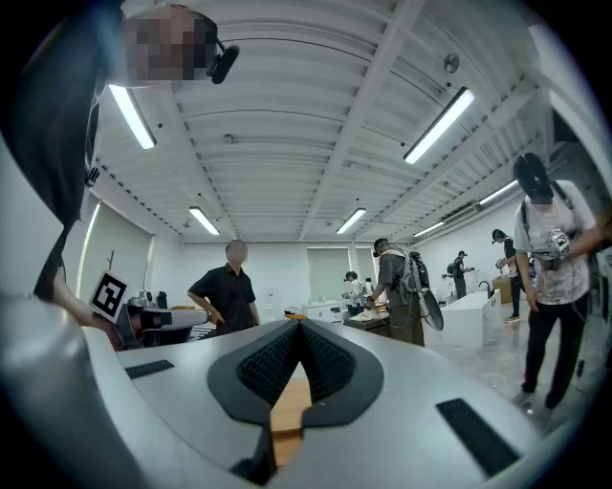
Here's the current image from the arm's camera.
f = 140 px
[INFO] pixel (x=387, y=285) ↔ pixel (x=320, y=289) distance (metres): 2.93
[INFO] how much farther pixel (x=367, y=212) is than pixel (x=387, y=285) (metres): 1.99
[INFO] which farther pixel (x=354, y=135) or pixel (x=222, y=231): pixel (x=222, y=231)
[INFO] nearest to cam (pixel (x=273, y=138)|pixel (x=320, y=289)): pixel (x=273, y=138)
